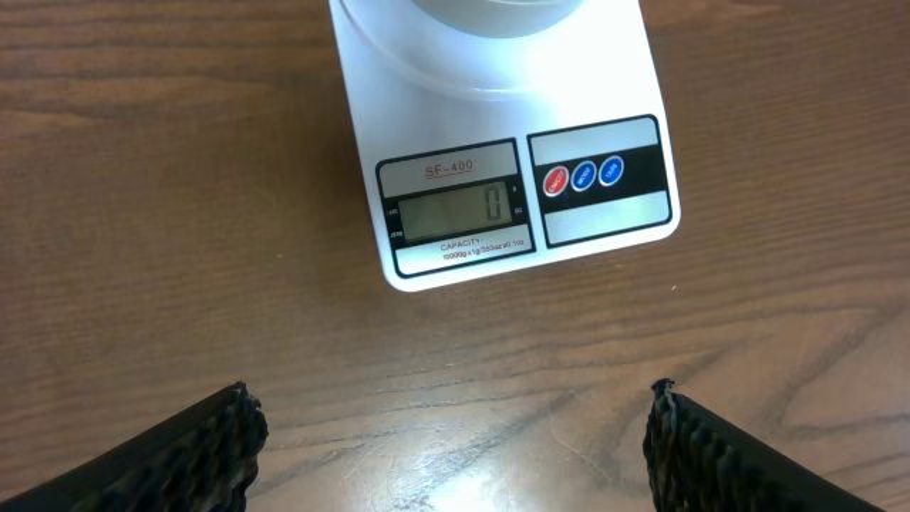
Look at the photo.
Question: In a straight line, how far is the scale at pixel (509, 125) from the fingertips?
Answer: 15.9 centimeters

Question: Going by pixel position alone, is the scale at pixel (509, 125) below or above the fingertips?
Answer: above

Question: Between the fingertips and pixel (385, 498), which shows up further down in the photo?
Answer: pixel (385, 498)

